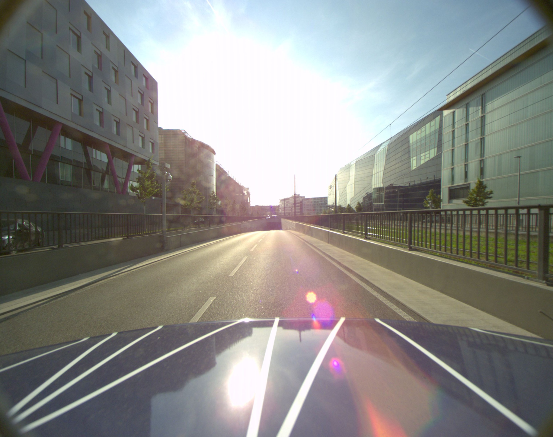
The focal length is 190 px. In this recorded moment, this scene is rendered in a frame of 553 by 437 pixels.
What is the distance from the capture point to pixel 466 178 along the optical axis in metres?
35.3

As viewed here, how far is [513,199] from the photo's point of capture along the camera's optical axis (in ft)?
92.5

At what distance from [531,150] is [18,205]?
193ft

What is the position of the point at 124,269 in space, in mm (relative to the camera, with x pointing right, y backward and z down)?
(-5579, -7059, 1758)

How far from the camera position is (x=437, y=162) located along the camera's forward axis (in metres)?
41.5

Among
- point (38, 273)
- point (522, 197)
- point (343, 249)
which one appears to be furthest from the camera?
point (522, 197)

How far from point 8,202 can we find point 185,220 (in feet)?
58.7

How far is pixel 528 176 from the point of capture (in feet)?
87.0

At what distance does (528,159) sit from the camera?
2647 centimetres

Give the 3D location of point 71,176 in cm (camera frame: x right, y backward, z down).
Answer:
(-2538, -2391, -537)

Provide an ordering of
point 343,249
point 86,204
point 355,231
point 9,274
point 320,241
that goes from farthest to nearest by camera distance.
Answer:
point 86,204 > point 320,241 > point 343,249 > point 355,231 > point 9,274

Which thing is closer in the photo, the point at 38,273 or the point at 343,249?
the point at 38,273

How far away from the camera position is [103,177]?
3185cm

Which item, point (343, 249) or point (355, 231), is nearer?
point (355, 231)

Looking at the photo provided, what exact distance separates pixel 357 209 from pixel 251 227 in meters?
43.8

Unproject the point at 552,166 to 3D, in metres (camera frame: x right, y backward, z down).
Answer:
(34.32, -24.28, -6.72)

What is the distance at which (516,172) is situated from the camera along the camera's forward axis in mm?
27916

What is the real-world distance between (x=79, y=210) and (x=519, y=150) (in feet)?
192

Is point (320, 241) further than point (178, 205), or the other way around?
point (178, 205)

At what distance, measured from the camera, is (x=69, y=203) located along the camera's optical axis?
2186 cm

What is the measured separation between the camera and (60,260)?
17.3ft

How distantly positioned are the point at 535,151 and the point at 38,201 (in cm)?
5862

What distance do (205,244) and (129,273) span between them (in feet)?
26.0
